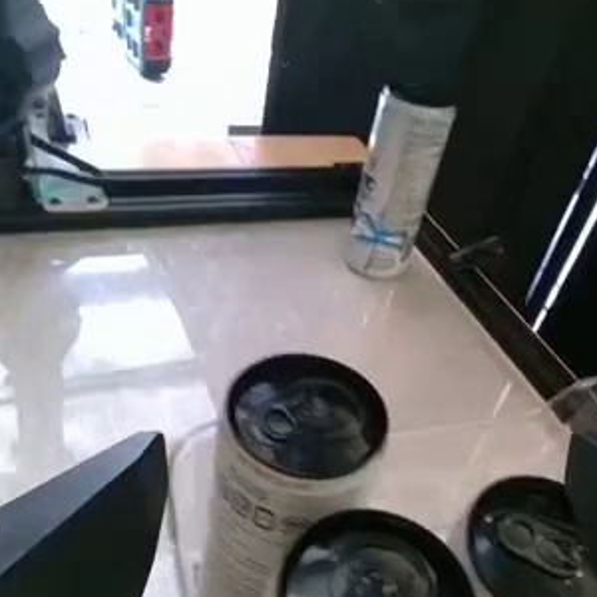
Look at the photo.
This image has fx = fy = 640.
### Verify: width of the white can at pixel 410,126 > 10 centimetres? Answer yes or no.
No.

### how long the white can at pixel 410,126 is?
About 14.9 centimetres.

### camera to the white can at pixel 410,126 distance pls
About 48.0 centimetres.

